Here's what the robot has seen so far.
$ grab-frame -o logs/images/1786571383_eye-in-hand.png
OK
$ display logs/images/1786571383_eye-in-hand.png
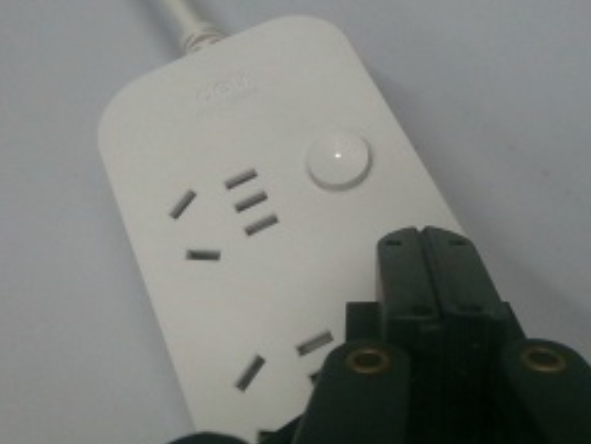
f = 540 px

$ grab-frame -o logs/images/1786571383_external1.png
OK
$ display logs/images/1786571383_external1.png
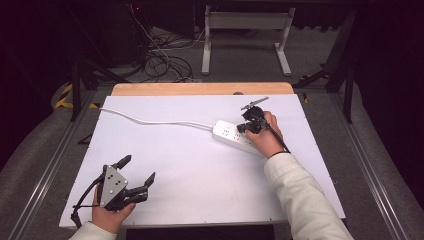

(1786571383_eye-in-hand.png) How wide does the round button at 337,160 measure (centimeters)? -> Probably around 1.4 cm.
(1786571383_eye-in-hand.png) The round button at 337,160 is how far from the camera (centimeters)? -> That's 12.0 cm.
